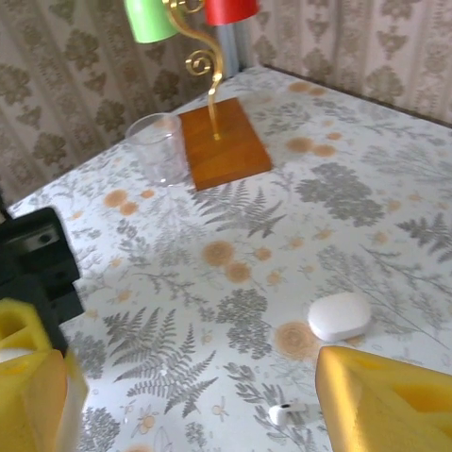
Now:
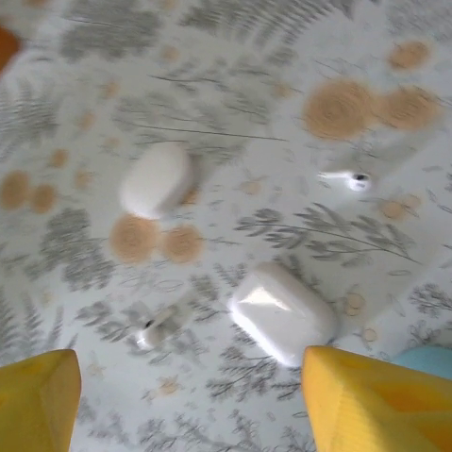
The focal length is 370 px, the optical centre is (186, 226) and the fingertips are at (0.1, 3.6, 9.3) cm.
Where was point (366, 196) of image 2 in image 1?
out of view
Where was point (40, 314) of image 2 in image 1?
[195, 346]
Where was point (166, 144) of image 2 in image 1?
[357, 297]
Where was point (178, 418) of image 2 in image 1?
out of view
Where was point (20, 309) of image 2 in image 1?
[182, 333]
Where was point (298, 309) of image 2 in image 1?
out of view
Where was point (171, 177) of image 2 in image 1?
[353, 322]
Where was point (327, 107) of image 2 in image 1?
out of view
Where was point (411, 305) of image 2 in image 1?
out of view
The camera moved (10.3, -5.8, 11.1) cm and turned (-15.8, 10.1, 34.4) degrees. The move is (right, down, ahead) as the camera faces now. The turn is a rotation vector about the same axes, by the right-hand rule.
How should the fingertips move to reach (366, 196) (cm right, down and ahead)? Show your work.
Match in image 1: out of view, so can't triangulate
Estimated depth ≈ 23.1 cm
Right of the camera = (x - centre x) × depth / focal length = (366 - 186) × 23.1 / 370 = 11.2 cm
Down from the camera = (y - centre y) × depth / focal length = (196 - 226) × 23.1 / 370 = -1.9 cm
From the fingertips = (right, down, depth) - fingertips = (11.2, -1.9, 23.1) - (0.1, 3.6, 9.3) = (11.1, -5.5, 13.8) cm
If I closed now, would that point be between the fingertips? no
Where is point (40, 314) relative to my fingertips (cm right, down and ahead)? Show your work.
Match in image 1: (195, 346)
Lens distortion: small
Without the rotation = (195, 346) rotated by (15.8, -10.1, -34.4) degrees = (168, 240)
Shift in x = 168 - 40 = 128 px
Pixels from centre = 168 - 186 = -18 px
Depth = (focal length × move right - pixels from centre × move ahead) / shift = (370 × 10.3 - (-18) × 11.1) / 128 = (3811 - (-199.8)) / 128 = 4010.8 / 128 = 31.3 cm
Right of the camera ≈ -12.5 cm
Down from the camera ≈ 7.6 cm
From the fingertips = (right, down, depth) - fingertips = (-12.5, 7.6, 31.3) - (0.1, 3.6, 9.3) = (-12.6, 4.0, 22.0) cm
If I closed now, would that point be between the fingertips? no
